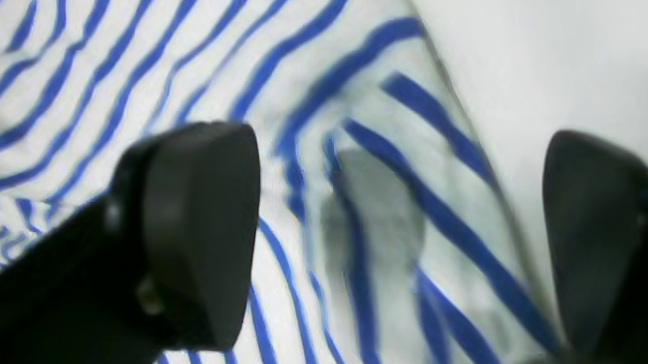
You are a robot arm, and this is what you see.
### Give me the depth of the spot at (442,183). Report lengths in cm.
15.1 centimetres

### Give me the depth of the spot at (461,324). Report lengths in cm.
14.9 centimetres

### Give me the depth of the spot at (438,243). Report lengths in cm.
15.2 centimetres

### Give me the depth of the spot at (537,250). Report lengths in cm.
13.8 centimetres

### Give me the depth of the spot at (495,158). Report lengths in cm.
14.6 centimetres

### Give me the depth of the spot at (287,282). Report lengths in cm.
18.2 centimetres

